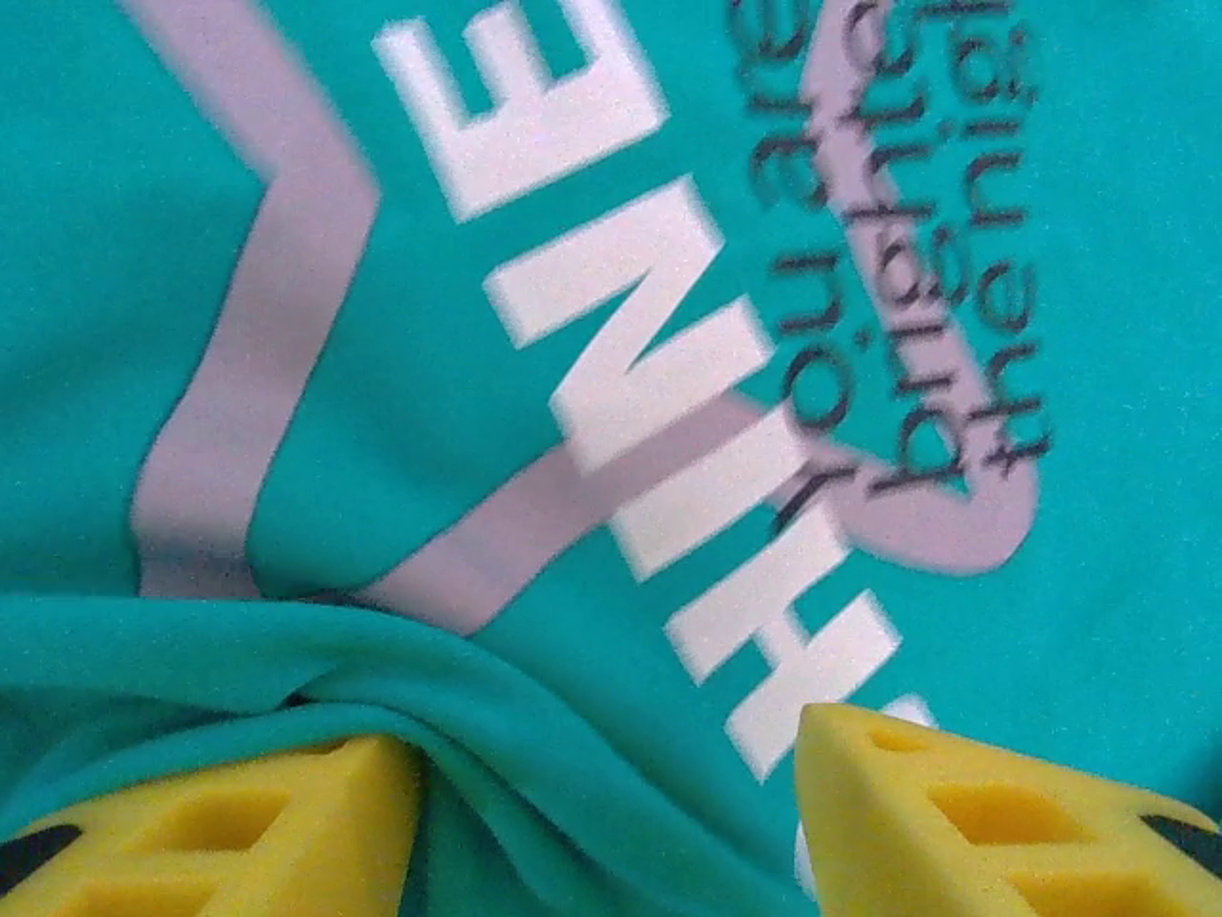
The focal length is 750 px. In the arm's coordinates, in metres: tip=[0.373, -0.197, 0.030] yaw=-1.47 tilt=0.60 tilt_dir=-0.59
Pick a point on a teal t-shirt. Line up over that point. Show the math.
Teal t-shirt: pixel (558, 392)
Spot straight below the gripper: (606, 744)
Offset right in the picture ≈ -0.005 m
Offset up in the picture ≈ 0.044 m
Picture right, in the arm's axes = (cos(yaw), sin(yaw)) = (cos(-1.47), sin(-1.47)) = (0.101, -0.995)
Picture up, in the arm's axes = (-sin(yaw), cos(yaw)) = (0.995, 0.101)
Move = offset right * picture right + offset up * picture up = -0.005 * (0.101, -0.995) + 0.044 * (0.995, 0.101) = (0.043, 0.009) m
Target = tip + move = (0.373, -0.197) + (0.043, 0.009) = (0.416, -0.188) m
Length of the move = sqrt(0.043^2 + 0.009^2) = 0.044 m
Lined up before the move (within 0.02 m)? 0.044 >= 0.02, so no
